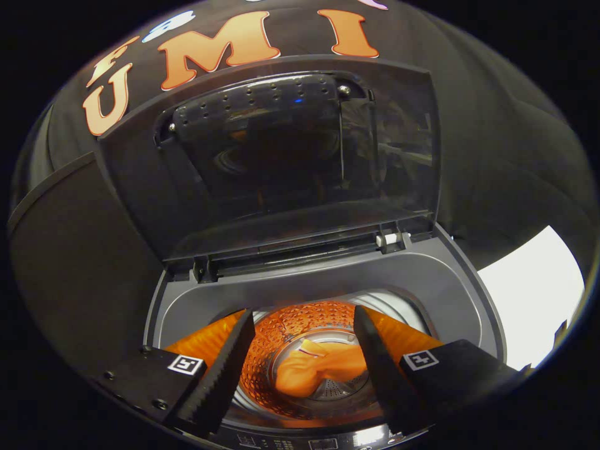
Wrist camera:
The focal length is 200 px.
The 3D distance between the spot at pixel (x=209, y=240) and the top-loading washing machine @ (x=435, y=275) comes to 28.1 cm.
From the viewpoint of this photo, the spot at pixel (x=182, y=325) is 19.2 cm away.
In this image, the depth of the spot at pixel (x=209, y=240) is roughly 23.2 cm.
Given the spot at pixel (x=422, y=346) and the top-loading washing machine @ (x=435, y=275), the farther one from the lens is the top-loading washing machine @ (x=435, y=275).
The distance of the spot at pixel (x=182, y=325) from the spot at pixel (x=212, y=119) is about 27.6 cm.
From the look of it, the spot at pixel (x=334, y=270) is 22.1 cm from the camera.
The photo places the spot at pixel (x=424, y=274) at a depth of 20.7 cm.
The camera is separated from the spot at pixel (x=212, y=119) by 15.7 cm.
